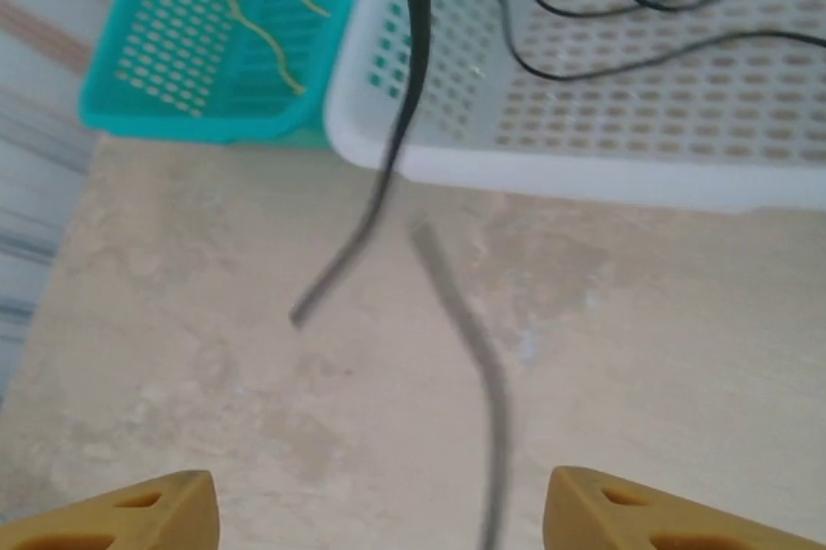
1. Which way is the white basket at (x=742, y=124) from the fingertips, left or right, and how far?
Right: 176 millimetres.
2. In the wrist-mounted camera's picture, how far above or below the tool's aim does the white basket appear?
Up: 7 millimetres.
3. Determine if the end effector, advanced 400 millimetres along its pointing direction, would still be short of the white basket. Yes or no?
No.
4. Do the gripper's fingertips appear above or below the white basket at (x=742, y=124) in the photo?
Below.
